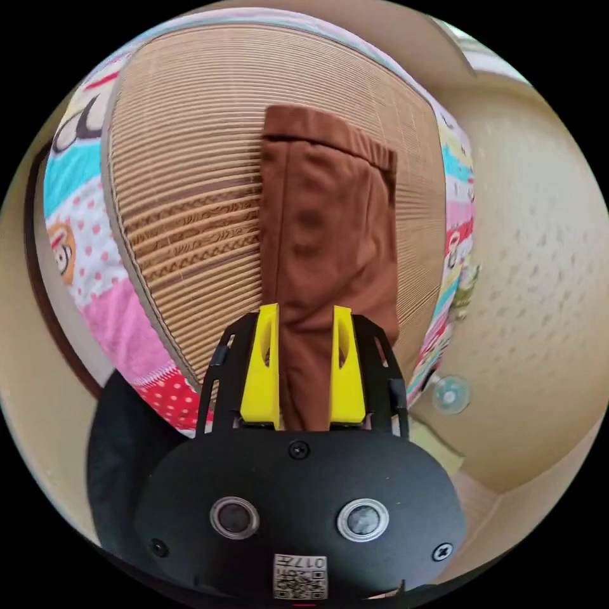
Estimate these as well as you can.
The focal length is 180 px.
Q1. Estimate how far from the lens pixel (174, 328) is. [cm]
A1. 16.4 cm

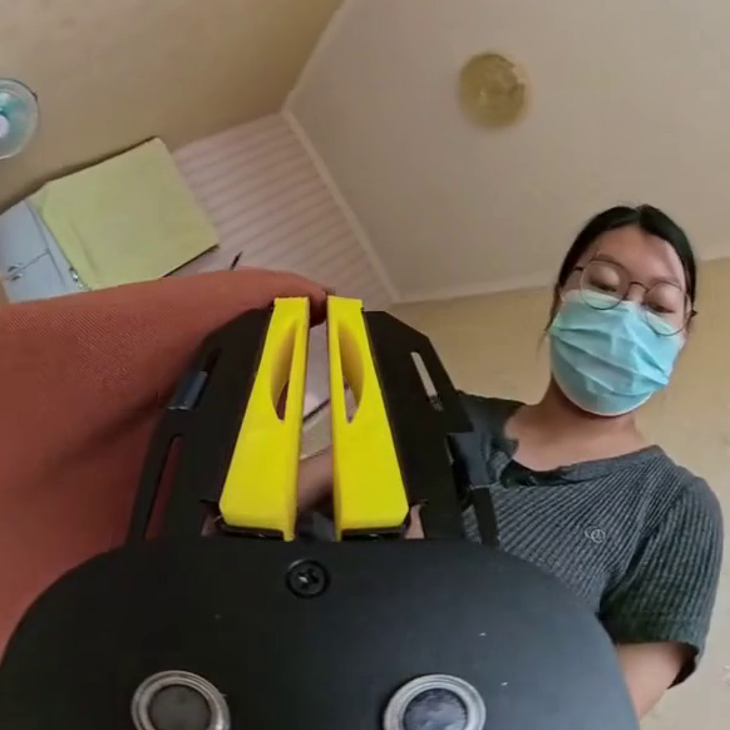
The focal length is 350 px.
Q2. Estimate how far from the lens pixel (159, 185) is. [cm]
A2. 212.0 cm

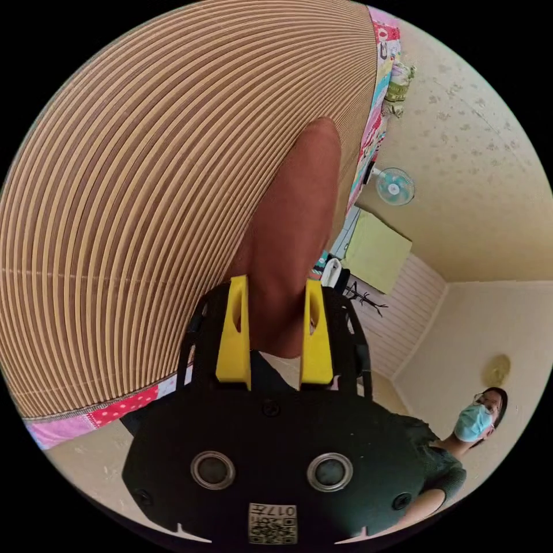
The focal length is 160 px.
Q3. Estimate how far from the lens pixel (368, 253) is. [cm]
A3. 230.4 cm

